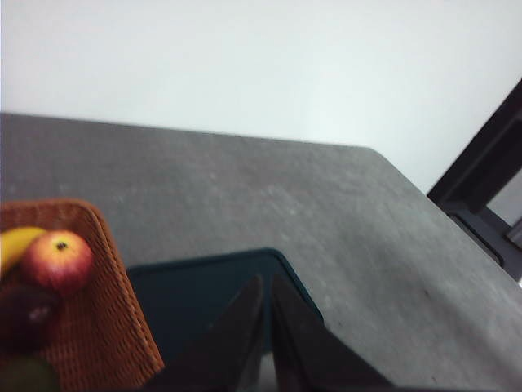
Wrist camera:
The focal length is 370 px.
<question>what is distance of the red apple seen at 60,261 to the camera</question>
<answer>Approx. 15.1 in</answer>
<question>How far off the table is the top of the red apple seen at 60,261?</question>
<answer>Approx. 3.2 in</answer>
